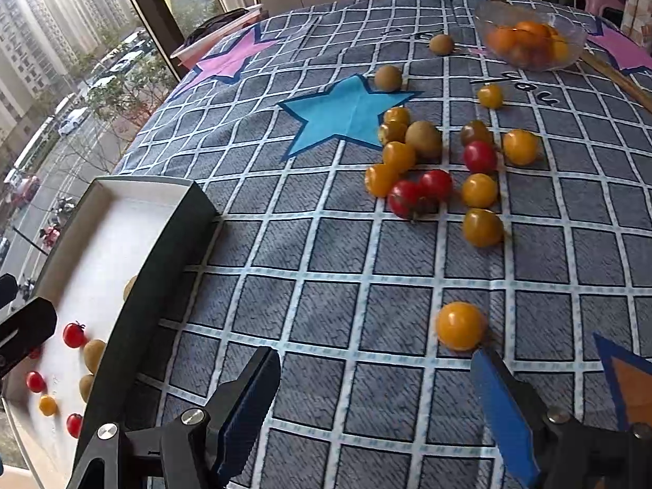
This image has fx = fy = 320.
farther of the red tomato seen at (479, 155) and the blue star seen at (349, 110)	The blue star.
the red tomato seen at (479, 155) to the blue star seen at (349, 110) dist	13 centimeters.
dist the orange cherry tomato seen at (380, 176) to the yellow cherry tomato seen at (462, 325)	10 centimeters.
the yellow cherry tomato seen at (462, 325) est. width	2 centimeters.
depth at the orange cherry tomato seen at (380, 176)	19 centimeters.
